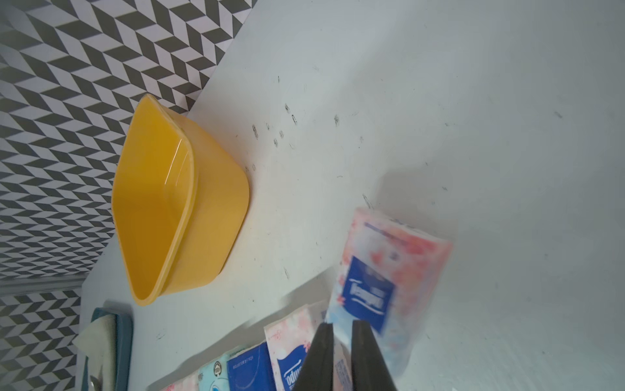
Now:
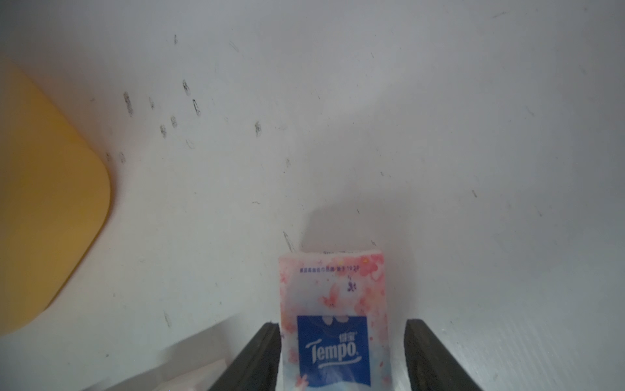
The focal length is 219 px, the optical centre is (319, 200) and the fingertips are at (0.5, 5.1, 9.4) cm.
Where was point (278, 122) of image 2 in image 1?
[351, 110]
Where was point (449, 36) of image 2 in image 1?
out of view
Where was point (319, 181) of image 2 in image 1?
[390, 146]
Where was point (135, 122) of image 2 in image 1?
[259, 142]
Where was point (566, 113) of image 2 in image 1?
out of view
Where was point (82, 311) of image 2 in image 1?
[238, 271]
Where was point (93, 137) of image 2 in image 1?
[238, 159]
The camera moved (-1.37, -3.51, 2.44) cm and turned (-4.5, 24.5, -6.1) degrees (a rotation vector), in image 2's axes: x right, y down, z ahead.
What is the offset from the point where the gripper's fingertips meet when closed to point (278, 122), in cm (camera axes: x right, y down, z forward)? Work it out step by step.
In image 1: (351, 110)
Lens distortion: small
Corrected for the turn = (351, 110) rotated by (4.5, -24.5, 6.1) degrees = (266, 86)
Disparity in y = 86 − 122 = -36 px
Pixels from centre = 86 − 200 = -114 px
Depth = (focal length × move down − pixels from centre × move ahead) ÷ disparity = (219 × (-3.51) − (-114) × 2.44) ÷ (-36) = (-768.69 − (-278.16)) ÷ (-36) = -490.53 ÷ (-36) = 13.6 cm
Right of the camera ≈ -2.6 cm
Down from the camera ≈ -4.5 cm
From the fingertips = (right, down, depth) − fingertips = (-2.6, -4.5, 13.6) − (0.5, 5.1, 9.4) = (-3.1, -9.6, 4.2) cm
Between the fingers? no
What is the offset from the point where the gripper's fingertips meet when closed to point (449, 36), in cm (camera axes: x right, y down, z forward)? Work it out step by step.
In image 1: out of view, so can't triangulate
Depth ≈ 13.0 cm
Right of the camera ≈ 7.7 cm
Down from the camera ≈ -9.1 cm
From the fingertips = (right, down, depth) − fingertips = (7.7, -9.1, 13.0) − (0.5, 5.1, 9.4) = (7.2, -14.2, 3.6) cm
Between the fingers? no
